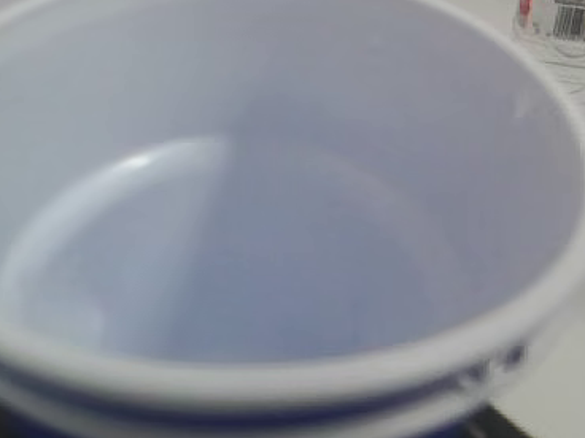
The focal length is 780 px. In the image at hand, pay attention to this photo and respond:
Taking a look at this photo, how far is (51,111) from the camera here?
10.5 cm

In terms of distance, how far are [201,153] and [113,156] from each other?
14mm

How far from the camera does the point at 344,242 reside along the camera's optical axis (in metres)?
0.12

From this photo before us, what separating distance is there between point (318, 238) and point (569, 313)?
0.951 ft

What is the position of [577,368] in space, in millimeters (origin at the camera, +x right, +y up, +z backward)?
(123, -65, -359)

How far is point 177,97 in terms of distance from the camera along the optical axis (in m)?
0.12

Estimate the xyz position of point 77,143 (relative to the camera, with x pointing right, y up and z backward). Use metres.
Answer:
(-0.031, 0.011, -0.109)

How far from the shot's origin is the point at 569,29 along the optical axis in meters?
0.29

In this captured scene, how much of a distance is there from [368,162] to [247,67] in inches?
0.91

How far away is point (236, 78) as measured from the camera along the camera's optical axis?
11.5cm

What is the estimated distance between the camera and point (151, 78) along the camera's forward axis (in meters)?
0.11

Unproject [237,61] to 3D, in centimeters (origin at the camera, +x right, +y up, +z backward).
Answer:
(-0.8, 2.3, -11.4)

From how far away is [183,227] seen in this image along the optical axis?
12.4cm

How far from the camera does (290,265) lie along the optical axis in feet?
0.42

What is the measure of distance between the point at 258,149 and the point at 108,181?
0.02 meters

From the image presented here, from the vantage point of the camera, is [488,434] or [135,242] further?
[135,242]

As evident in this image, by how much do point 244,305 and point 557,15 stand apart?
0.663 ft

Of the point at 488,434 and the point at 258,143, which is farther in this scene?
the point at 258,143

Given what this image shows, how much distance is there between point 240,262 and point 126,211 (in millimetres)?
22

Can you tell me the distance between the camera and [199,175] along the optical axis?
0.12 metres
